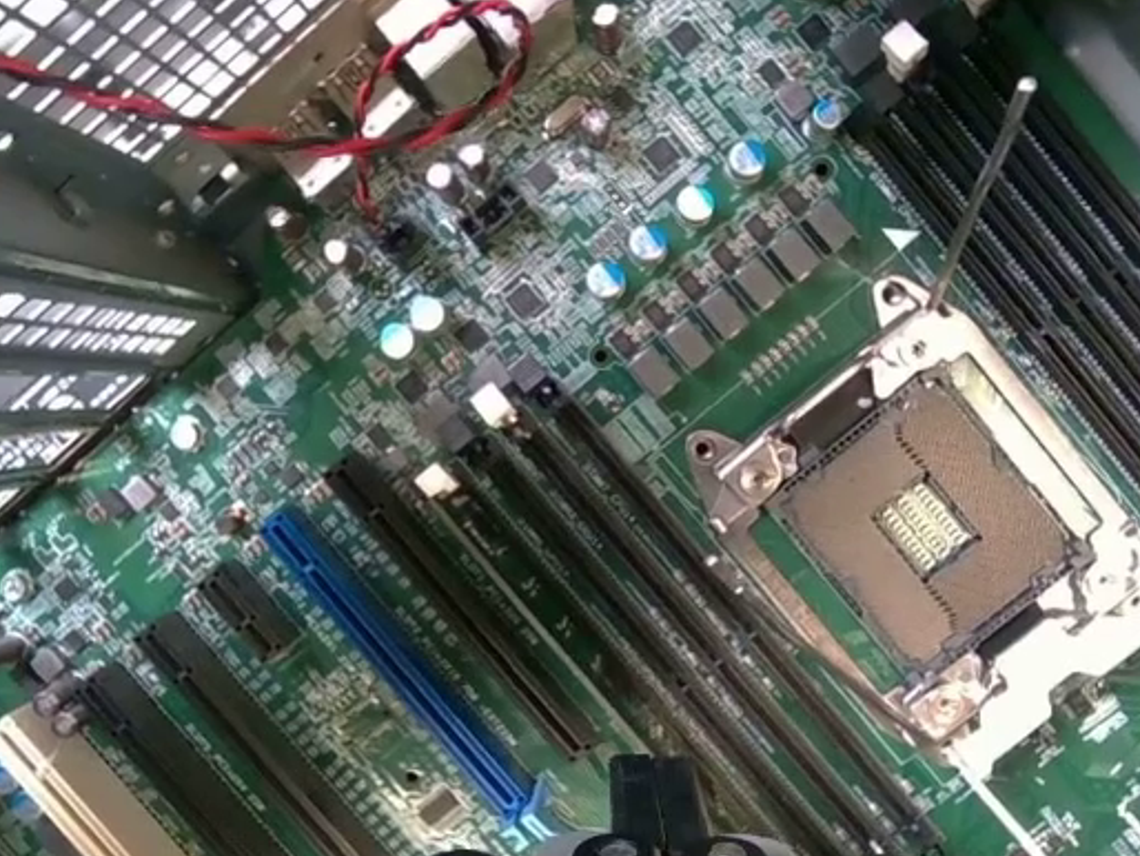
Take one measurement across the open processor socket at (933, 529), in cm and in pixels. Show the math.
Physical size ≈ 6.4 cm
Edges: (849, 599), (1061, 425)
Apparent size = √((1061 − 849)² + (599 − 425)²) = 274 px
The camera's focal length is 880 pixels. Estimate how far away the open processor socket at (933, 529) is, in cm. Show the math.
Depth = focal length × physical size / apparent size = 880 × 6.4 / 274 = 20.6 cm
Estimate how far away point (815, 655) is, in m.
0.209
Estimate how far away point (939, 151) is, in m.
0.194
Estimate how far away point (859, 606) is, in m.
0.207
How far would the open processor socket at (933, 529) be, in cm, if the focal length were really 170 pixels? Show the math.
Depth = focal length × physical size / apparent size = 170 × 6.4 / 274 = 4.0 cm
